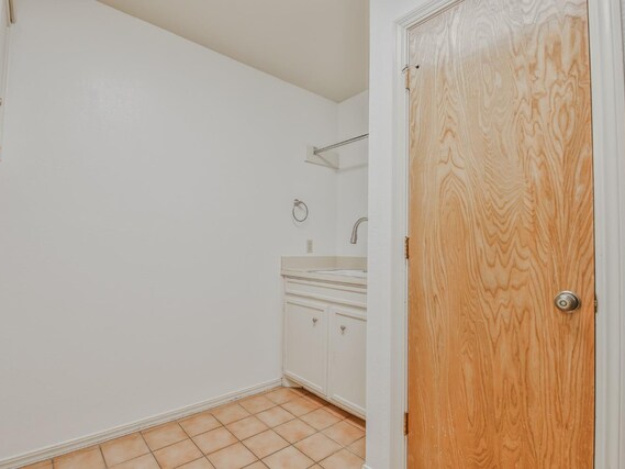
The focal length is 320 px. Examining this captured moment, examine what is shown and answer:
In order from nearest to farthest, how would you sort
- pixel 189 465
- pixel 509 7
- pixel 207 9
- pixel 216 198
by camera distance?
pixel 509 7, pixel 189 465, pixel 207 9, pixel 216 198

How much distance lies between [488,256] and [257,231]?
1.77 m

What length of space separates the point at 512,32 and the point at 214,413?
2.63m

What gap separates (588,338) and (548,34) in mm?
979

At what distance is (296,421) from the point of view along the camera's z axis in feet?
6.90

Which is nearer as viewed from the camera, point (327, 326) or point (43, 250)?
point (43, 250)

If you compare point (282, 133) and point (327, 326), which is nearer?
point (327, 326)

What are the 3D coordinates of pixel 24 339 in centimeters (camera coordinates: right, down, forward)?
(-152, 56, 167)

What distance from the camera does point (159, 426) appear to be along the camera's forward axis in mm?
2035

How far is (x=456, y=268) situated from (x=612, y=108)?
2.22 ft

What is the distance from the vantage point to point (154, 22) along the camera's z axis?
209 centimetres

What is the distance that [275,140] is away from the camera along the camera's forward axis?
2.72 m

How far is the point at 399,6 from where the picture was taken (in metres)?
1.51

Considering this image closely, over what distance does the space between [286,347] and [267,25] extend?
2.37m

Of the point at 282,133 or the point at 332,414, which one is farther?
the point at 282,133

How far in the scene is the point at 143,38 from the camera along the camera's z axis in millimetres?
2076

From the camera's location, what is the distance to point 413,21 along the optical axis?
145cm

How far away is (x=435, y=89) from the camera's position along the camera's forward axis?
138 cm

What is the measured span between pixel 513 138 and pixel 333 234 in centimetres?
209

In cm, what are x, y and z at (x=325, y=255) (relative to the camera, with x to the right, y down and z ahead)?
(12, 20, 306)

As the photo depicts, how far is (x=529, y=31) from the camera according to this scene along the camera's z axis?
112 cm

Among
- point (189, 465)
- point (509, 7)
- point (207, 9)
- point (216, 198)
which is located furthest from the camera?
point (216, 198)

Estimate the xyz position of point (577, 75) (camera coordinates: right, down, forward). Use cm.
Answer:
(82, -49, 101)
